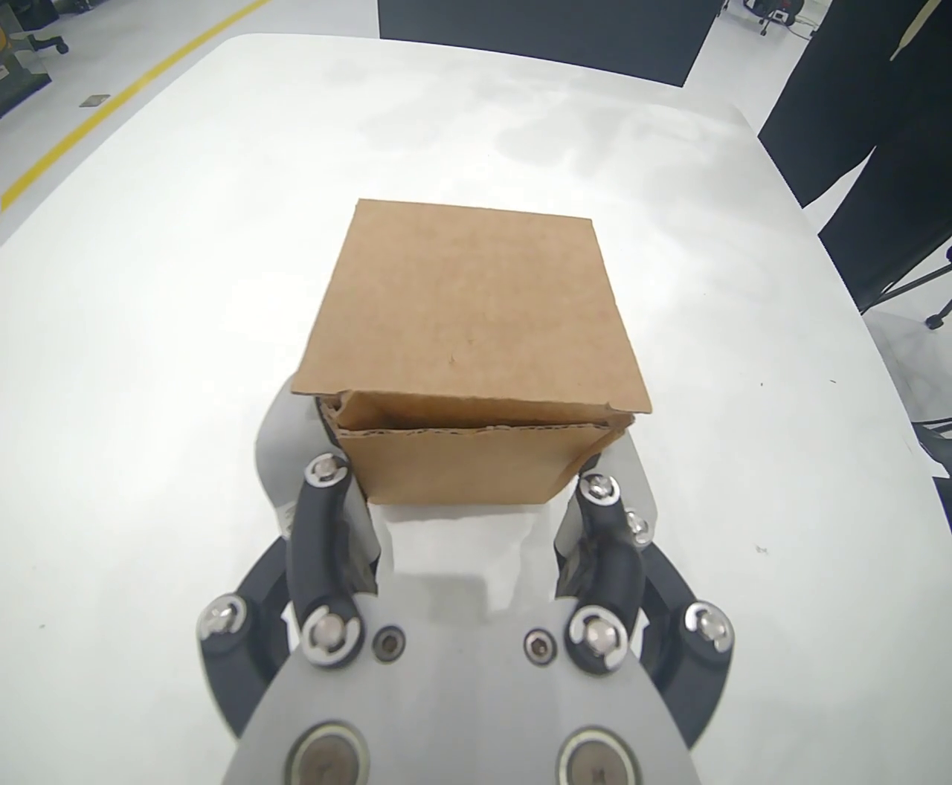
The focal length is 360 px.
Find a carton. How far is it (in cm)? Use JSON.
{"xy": [468, 333], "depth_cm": 8.9}
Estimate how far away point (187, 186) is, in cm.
24.0
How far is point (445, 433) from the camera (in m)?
0.087
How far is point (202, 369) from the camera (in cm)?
17.4
